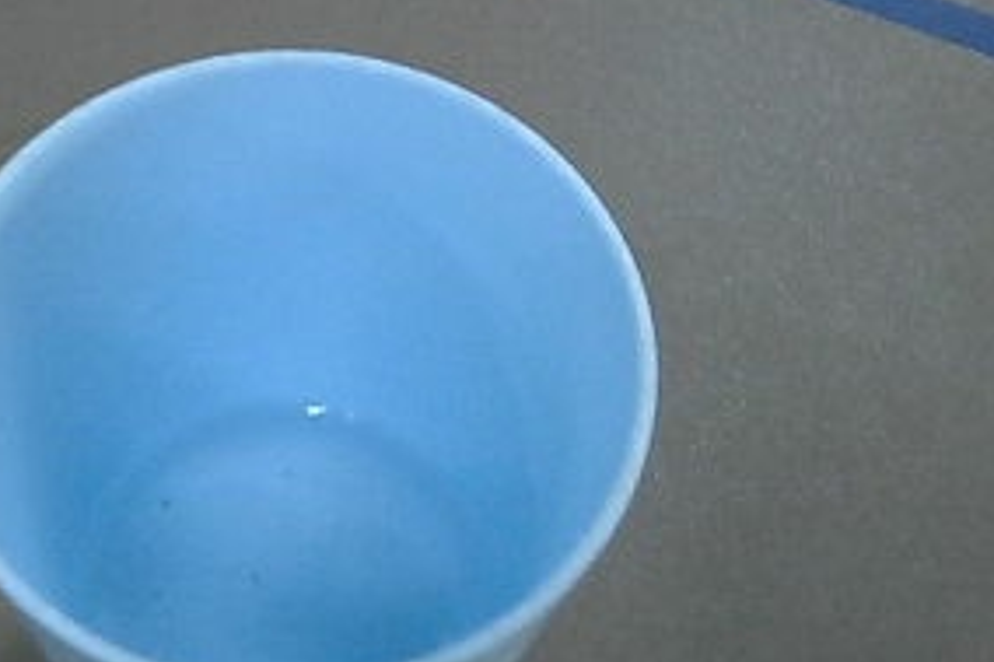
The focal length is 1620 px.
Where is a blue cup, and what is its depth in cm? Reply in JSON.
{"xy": [288, 348], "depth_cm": 23.0}
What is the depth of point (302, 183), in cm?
20.6
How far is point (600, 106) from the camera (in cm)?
29.2
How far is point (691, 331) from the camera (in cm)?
26.5
